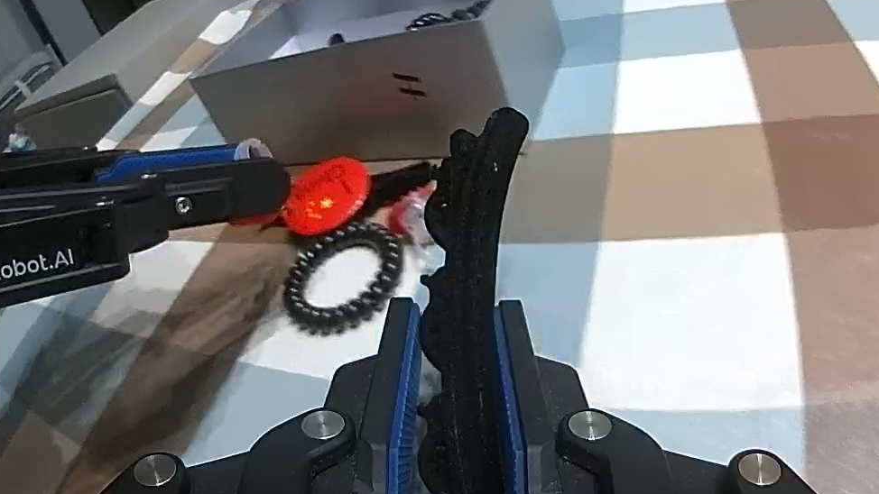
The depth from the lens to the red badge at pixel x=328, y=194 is 0.236 m.
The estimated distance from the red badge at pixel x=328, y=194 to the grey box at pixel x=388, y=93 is 0.051 m.
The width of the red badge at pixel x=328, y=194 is 0.043 m.
